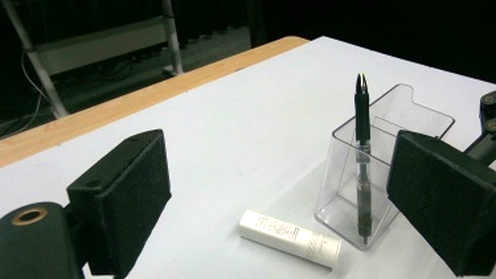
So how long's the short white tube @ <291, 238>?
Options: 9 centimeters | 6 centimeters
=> 9 centimeters
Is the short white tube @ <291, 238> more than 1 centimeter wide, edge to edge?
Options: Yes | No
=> Yes
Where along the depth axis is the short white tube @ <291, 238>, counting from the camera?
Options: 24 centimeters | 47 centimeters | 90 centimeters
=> 24 centimeters
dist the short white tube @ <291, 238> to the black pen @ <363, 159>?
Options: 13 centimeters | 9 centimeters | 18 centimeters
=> 9 centimeters
